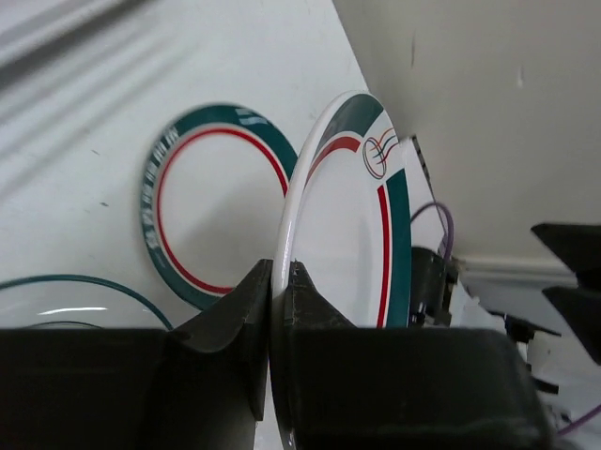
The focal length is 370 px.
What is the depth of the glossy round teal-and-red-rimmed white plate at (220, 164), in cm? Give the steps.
True size ≈ 19.4 cm
Edge pixels: (187, 301), (234, 104)
Size in pixels = √((234 - 187)² + (301 - 104)²) = 203 px
Depth = focal length × true size / size in pixels = 370 × 19.4 / 203 = 35.4 cm
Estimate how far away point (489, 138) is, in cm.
57.1
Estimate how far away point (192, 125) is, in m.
0.32
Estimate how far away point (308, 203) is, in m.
0.20
